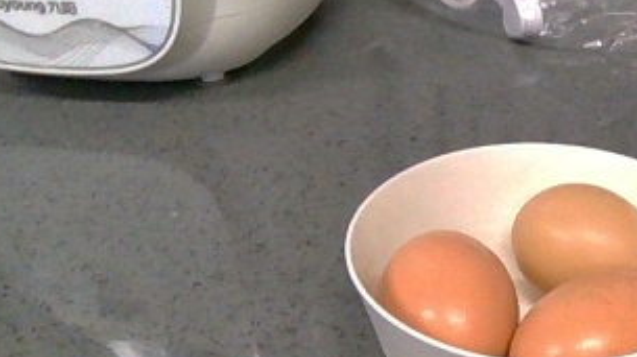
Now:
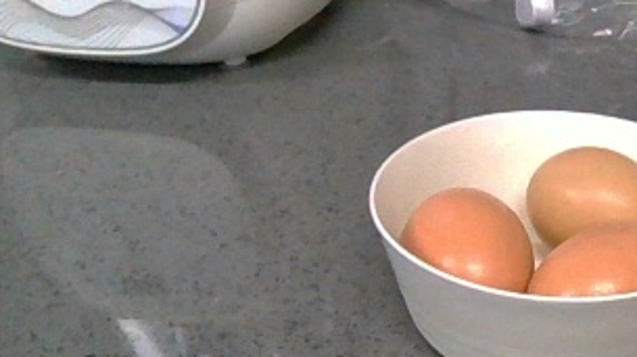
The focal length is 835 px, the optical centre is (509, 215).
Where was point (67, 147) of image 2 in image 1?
[37, 173]
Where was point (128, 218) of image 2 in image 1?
[98, 253]
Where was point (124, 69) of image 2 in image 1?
[98, 87]
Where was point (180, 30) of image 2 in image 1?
[154, 49]
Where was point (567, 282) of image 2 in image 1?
[552, 343]
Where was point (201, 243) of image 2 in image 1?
[173, 281]
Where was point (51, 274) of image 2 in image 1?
[15, 318]
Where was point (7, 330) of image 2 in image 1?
out of view
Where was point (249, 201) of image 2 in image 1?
[225, 234]
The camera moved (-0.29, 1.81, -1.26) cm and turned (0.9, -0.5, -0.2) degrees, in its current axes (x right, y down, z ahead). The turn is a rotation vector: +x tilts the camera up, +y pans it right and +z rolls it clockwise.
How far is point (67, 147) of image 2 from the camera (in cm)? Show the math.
Same point in image 1: (37, 173)
Lens distortion: small
With the camera's turn undone = (37, 173) rotated by (-0.9, 0.5, 0.2) degrees = (47, 185)
Shift in y = 185 - 147 = 38 px
Pixels from centre = 185 - 215 = -30 px
Depth = (focal length * move down - pixels from centre * move ahead) / shift = (835 * 1.81 - (-30) * (-1.26)) / 38 = (1511.35 - 37.8) / 38 = 1473.55 / 38 = 38.8 cm
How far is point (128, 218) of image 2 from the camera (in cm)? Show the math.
Same point in image 1: (98, 253)
Lens distortion: small
With the camera's turn undone = (98, 253) rotated by (-0.9, 0.5, 0.2) degrees = (107, 265)
Shift in y = 265 - 218 = 47 px
Pixels from centre = 265 - 215 = 50 px
Depth = (focal length * move down - pixels from centre * move ahead) / shift = (835 * 1.81 - 50 * (-1.26)) / 47 = (1511.35 - (-63)) / 47 = 1574.35 / 47 = 33.5 cm
